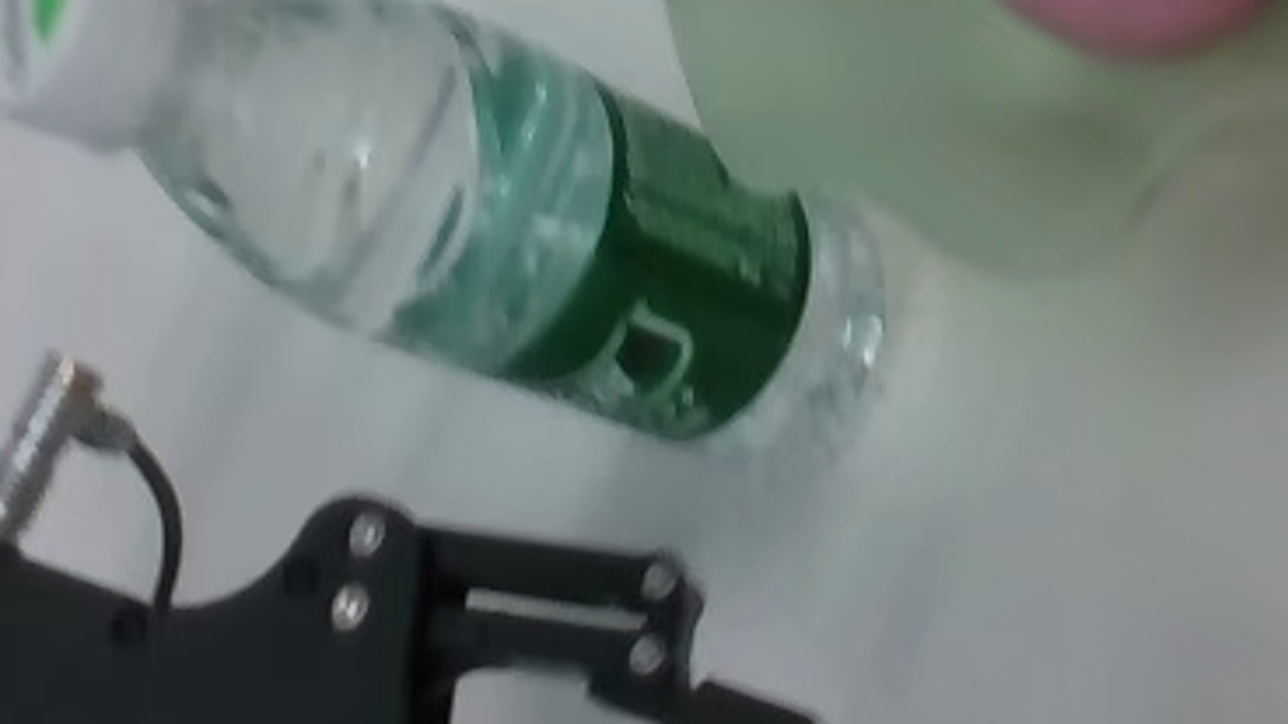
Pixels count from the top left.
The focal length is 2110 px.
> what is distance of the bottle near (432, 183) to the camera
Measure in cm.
35
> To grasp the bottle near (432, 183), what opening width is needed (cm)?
6
